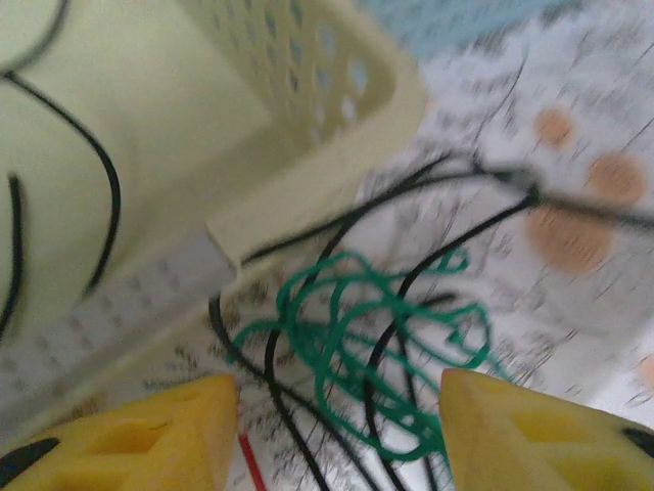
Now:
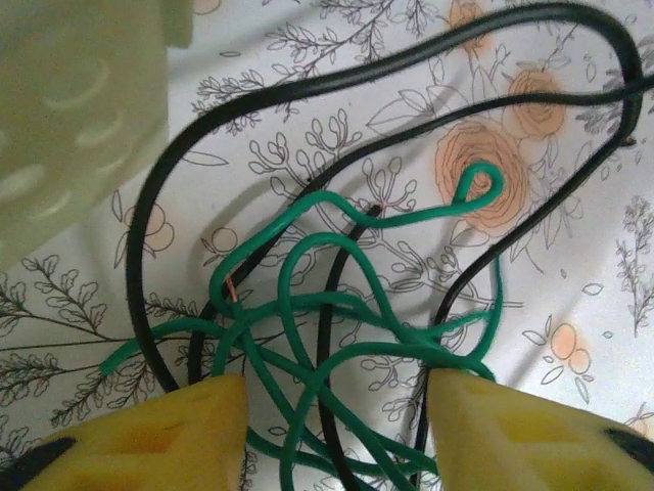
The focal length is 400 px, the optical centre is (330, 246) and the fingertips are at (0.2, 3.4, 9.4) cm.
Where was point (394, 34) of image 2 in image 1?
[493, 135]
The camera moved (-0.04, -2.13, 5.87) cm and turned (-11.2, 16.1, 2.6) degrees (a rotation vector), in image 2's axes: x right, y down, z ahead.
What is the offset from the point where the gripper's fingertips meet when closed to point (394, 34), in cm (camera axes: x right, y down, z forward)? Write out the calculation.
In image 1: (493, 135)
Lens distortion: small
Without the rotation = (493, 135) rotated by (11.2, -16.1, -2.6) degrees = (373, 51)
Parallax in x = 373 - 394 = -21 px
Pixels from centre = 373 - 330 = 43 px
Depth = (focal length * move right - pixels from centre * move ahead) / parallax = (400 * (-0.04) - 43 * 5.87) / (-21) = (-16 - 252.41) / (-21) = -268.41 / (-21) = 12.8 cm
Right of the camera = (x - centre x) * depth / focal length = (394 - 330) * 12.8 / 400 = 2.0 cm
Down from the camera = (y - centre y) * depth / focal length = (34 - 246) * 12.8 / 400 = -6.8 cm
Offset = (right, down, depth) - fingertips = (2.0, -6.8, 12.8) - (0.2, 3.4, 9.4) = (1.8, -10.2, 3.4) cm
Would closing now pinch that exact spot? no
